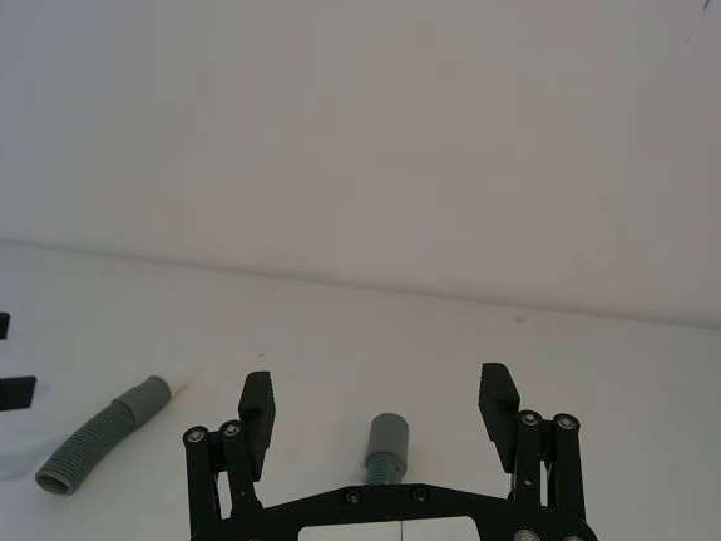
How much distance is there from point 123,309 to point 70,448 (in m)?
0.25

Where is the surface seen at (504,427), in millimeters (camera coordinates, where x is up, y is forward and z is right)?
(-47, 147, 43)

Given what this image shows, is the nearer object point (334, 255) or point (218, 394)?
point (218, 394)

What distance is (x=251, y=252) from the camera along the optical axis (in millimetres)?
656

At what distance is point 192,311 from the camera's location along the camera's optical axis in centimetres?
54.6

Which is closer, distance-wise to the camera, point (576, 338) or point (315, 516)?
point (315, 516)

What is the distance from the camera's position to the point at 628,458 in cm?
37.1

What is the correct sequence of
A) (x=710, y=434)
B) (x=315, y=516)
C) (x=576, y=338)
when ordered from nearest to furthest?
(x=315, y=516) → (x=710, y=434) → (x=576, y=338)

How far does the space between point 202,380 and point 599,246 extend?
17.61 inches

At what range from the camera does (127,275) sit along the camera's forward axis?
0.63 meters

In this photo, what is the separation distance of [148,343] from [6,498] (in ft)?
0.63

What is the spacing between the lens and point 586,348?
1.648 ft

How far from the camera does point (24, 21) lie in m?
0.56

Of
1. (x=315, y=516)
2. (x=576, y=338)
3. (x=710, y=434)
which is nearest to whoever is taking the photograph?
(x=315, y=516)

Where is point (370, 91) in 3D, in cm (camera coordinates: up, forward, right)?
(18.8, 52.0, 1.0)

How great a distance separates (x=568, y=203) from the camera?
54.0cm

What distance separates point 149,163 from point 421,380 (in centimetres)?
44.1

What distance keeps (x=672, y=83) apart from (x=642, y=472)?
35.9 centimetres

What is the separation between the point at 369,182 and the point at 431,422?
28.8cm

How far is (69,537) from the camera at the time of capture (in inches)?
11.54

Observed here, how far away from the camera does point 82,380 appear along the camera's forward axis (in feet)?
1.42

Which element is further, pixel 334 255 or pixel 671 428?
pixel 334 255

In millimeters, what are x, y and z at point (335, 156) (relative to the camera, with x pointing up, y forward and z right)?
(130, 564, -29)
